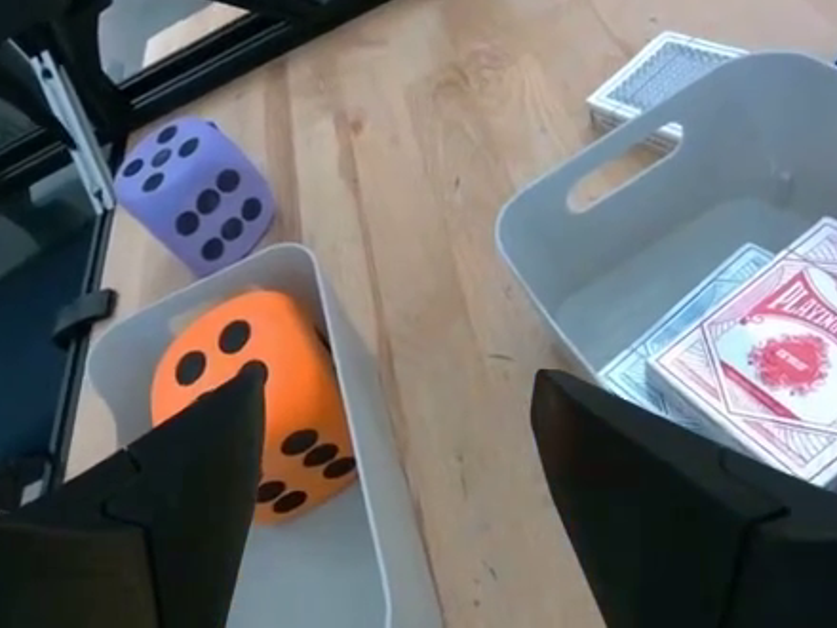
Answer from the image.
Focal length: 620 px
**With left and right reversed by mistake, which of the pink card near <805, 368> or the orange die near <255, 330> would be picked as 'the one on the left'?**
the pink card

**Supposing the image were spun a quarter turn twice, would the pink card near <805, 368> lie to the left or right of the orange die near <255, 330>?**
left

